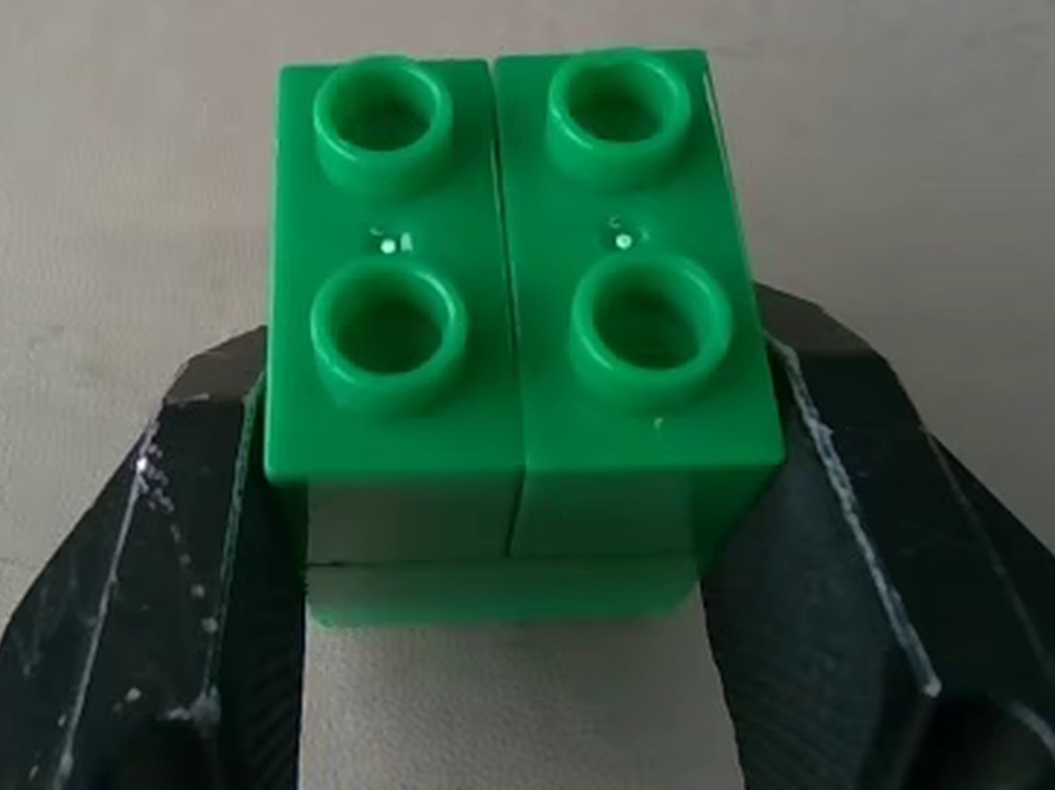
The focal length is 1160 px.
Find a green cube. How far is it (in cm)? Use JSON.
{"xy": [393, 381], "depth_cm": 7.0}
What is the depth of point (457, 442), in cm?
7.2
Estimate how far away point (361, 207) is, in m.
0.080
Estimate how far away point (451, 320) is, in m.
0.072
